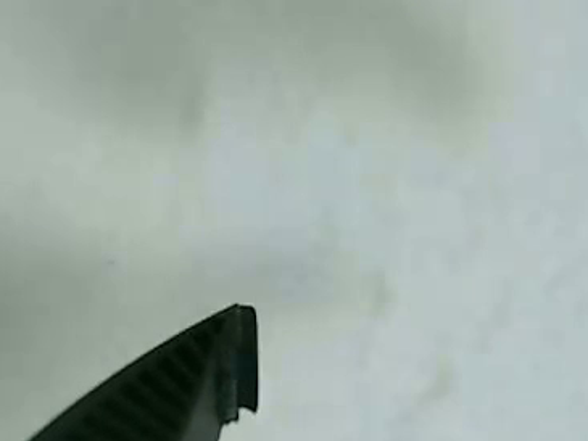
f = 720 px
1. What depth does the camera see the point at (211, 251) at (centimeters)?
approx. 16.4 cm
2. Is the point at (488, 219) further back in the scene than the point at (245, 356)?
yep
3. What's farther from the viewpoint: the point at (542, 34) or the point at (168, 395)?
the point at (542, 34)
